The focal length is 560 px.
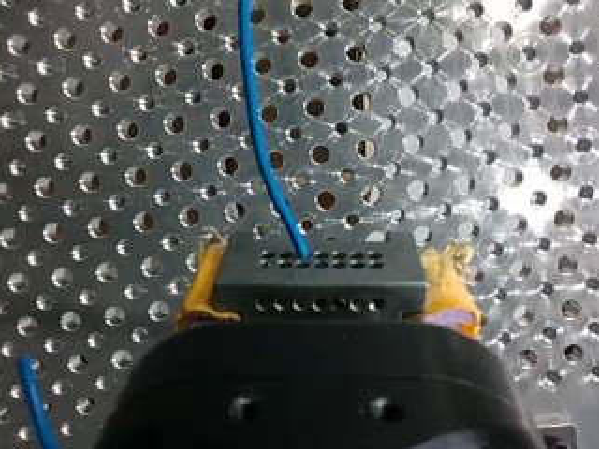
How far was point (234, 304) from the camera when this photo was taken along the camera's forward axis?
0.365 feet

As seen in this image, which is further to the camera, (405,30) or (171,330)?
(171,330)

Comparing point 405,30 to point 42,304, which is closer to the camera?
point 405,30

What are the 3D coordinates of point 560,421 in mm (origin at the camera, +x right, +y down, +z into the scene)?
(116, 88, 245)

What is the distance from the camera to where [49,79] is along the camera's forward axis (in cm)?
24.4

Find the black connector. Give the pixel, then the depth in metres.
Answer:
(313, 270), 0.112 metres

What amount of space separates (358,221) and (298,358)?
0.169 meters

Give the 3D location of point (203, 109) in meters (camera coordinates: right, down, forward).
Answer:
(-0.041, -0.049, 0.242)

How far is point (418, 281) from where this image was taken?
10.8 centimetres

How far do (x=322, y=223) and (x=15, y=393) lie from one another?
0.162 m

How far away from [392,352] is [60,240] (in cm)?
20.9

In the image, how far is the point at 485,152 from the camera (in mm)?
238

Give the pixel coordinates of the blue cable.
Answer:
(262,141)

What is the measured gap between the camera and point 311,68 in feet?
0.784

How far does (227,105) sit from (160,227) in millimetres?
61

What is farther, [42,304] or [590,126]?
[42,304]

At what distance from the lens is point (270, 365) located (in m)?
0.078

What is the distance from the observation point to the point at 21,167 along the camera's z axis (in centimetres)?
25.0

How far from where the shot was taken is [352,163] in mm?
241
